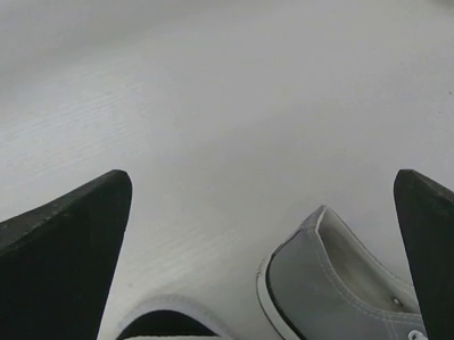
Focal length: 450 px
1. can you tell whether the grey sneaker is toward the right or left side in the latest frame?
Right.
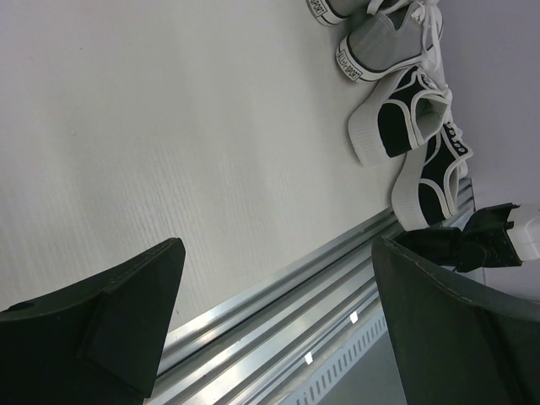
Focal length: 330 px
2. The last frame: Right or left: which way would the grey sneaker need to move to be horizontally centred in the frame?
Left.
